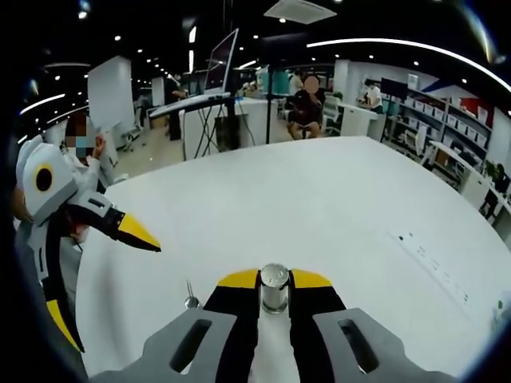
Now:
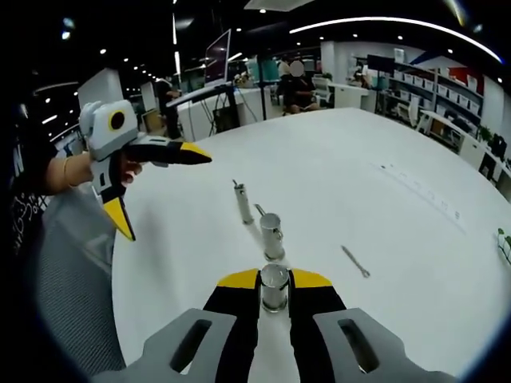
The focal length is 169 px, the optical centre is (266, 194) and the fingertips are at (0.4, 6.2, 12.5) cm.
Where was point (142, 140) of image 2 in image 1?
[81, 198]
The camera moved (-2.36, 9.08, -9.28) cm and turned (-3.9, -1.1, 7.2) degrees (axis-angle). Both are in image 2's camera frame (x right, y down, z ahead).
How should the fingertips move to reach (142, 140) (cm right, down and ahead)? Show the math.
Same point in image 1: (81, 198)
Lens distortion: too large to triangulate
Depth by eye ≈ 18.9 cm
Right of the camera ≈ -18.2 cm
Down from the camera ≈ -7.9 cm
Offset = (right, down, depth) − fingertips = (-18.2, -7.9, 18.9) − (0.4, 6.2, 12.5) = (-18.6, -14.1, 6.4) cm
If I closed now, would that point be between the fingertips? no
